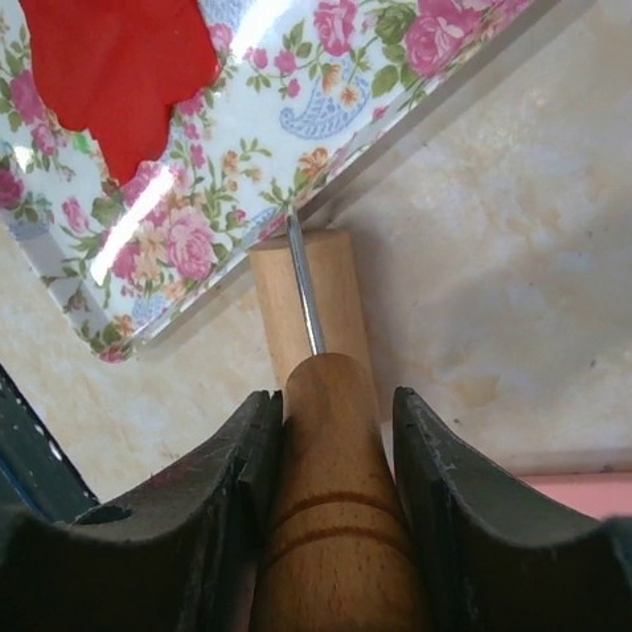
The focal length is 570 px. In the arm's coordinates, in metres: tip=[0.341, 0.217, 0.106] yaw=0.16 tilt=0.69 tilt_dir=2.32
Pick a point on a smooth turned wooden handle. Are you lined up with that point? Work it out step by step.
Smooth turned wooden handle: pixel (340, 585)
Where the gripper would land, going straight down: (437, 308)
Offset right in the picture ≈ 0.029 m (as if seen from straight overhead; perspective puts the point's pixel left of the landing spot)
Offset up in the picture ≈ 0.003 m
Picture right, in the arm's axes = (cos(yaw), sin(yaw)) = (cos(0.16), sin(0.16)) = (0.987, 0.159)
Picture up, in the arm's axes = (-sin(yaw), cos(yaw)) = (-0.159, 0.987)
Move = offset right * picture right + offset up * picture up = 0.029 * (0.987, 0.159) + 0.003 * (-0.159, 0.987) = (0.028, 0.008) m
Target = tip + move = (0.341, 0.217) + (0.028, 0.008) = (0.369, 0.225) m
Length of the move = sqrt(0.028^2 + 0.008^2) = 0.029 m
Lined up (within 0.02 m)? 0.029 >= 0.02, so no
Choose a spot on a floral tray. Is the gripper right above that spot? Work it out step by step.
Floral tray: pixel (332, 62)
Where the gripper would land, going straight down: (437, 308)
Offset right in the picture ≈ -0.045 m
Offset up in the picture ≈ 0.092 m
Picture right, in the arm's axes = (cos(yaw), sin(yaw)) = (cos(0.16), sin(0.16)) = (0.987, 0.159)
Picture up, in the arm's axes = (-sin(yaw), cos(yaw)) = (-0.159, 0.987)
Move = offset right * picture right + offset up * picture up = -0.045 * (0.987, 0.159) + 0.092 * (-0.159, 0.987) = (-0.059, 0.084) m
Target = tip + move = (0.341, 0.217) + (-0.059, 0.084) = (0.282, 0.301) m
Length of the move = sqrt((-0.059)^2 + 0.084^2) = 0.103 m
Lined up (within 0.02 m)? 0.103 >= 0.02, so no
